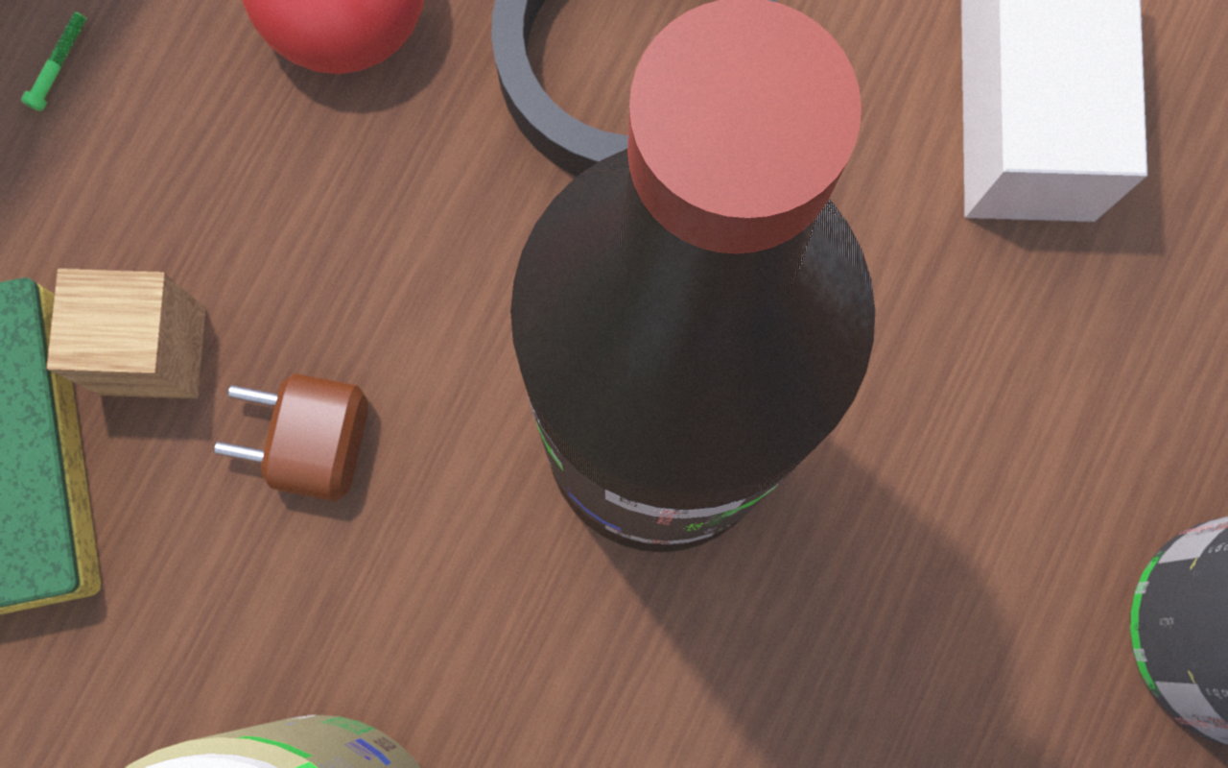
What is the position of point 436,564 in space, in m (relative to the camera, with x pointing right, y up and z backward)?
(-0.058, -0.059, -0.474)

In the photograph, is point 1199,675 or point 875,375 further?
point 875,375

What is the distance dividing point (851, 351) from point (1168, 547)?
230mm

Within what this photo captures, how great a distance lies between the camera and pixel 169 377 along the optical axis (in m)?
0.452

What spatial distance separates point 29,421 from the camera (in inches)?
17.94

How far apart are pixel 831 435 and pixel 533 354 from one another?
214 mm

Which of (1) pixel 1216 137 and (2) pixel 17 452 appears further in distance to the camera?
(1) pixel 1216 137

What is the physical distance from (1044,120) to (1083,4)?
0.041 meters

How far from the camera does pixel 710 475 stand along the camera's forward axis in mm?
287

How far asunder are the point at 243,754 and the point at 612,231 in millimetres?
170

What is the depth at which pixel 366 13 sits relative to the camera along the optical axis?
0.460 metres

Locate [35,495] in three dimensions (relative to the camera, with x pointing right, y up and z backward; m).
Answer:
(-0.182, -0.035, -0.451)

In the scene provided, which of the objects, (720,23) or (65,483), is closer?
(720,23)

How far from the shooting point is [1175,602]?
0.432 m

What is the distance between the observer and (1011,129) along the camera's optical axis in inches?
17.67

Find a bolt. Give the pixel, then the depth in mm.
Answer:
(54, 63), 498 mm

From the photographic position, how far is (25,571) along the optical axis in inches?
17.61

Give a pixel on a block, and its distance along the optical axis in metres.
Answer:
(127, 333), 0.440 metres

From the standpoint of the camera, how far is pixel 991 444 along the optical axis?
1.581ft
